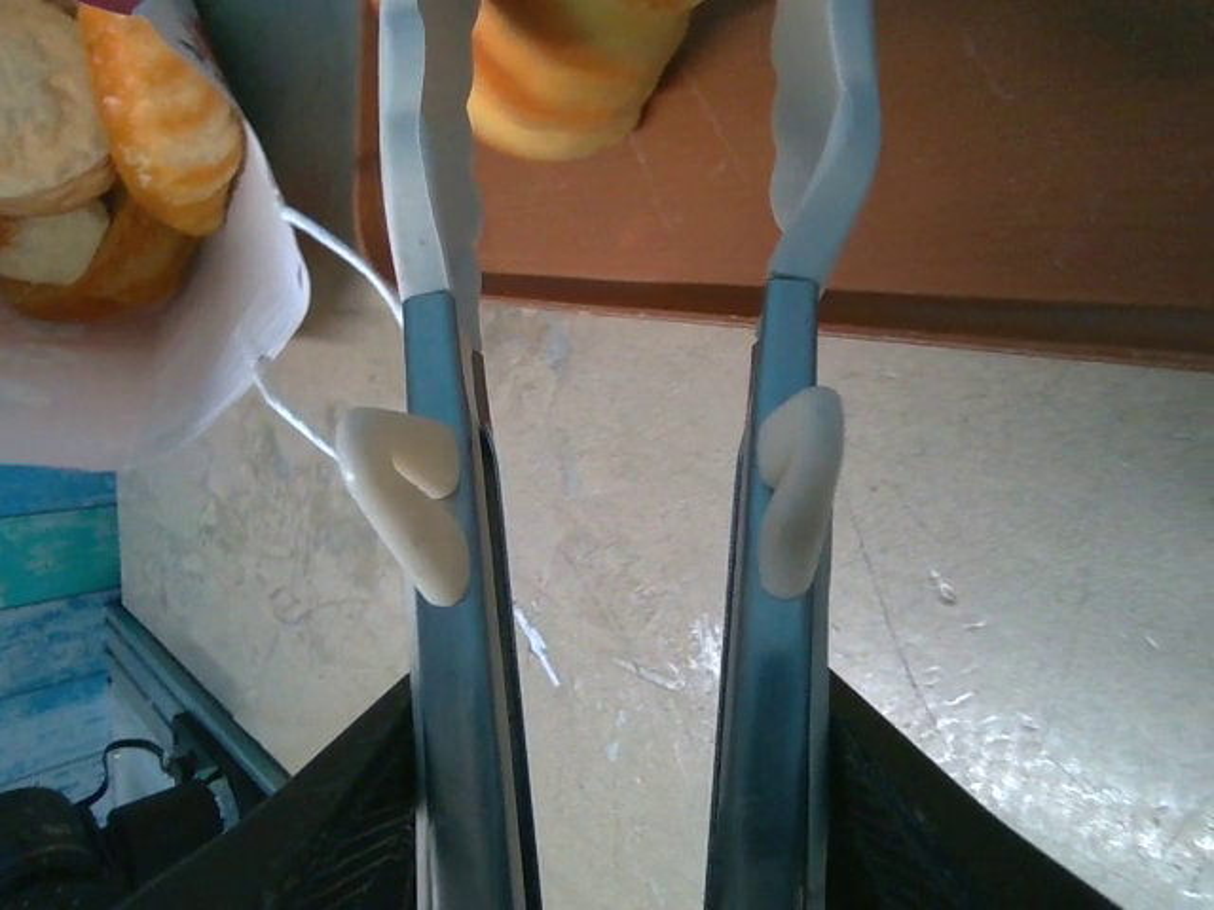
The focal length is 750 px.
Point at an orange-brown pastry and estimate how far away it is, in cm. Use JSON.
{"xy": [175, 131], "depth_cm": 30.3}
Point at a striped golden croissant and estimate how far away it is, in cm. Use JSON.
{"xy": [566, 71], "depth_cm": 15.8}
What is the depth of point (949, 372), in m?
0.16
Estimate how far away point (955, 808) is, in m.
0.06
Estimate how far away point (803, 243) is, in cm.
8.9
